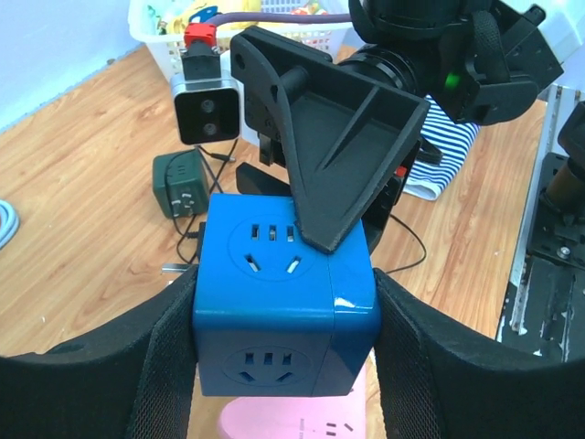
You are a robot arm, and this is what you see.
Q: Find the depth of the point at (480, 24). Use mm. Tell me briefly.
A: 237 mm from the camera.
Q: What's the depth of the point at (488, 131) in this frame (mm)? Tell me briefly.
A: About 609 mm.
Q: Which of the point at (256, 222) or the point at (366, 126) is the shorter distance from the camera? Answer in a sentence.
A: That would be the point at (256, 222).
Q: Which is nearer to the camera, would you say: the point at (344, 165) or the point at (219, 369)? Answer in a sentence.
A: That would be the point at (219, 369).
